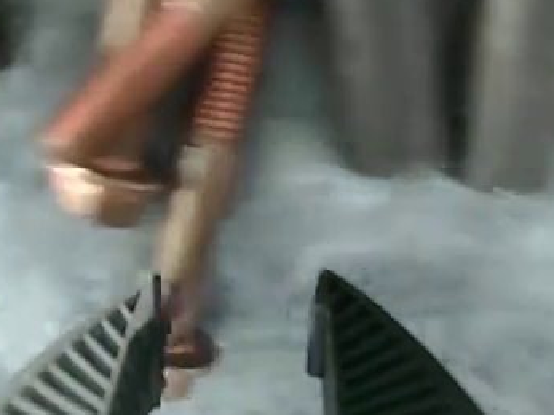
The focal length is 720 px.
How far away from the viewer does the spot at x=420, y=286 sit, in cm? Just the number. 12.9
Find which of the spot at x=286, y=387 and the loose sleeves at x=382, y=43 lies farther from the camera. spot at x=286, y=387
What distance is there between the spot at x=420, y=286 and the loose sleeves at x=382, y=43, in cm? Just the number. 4.6
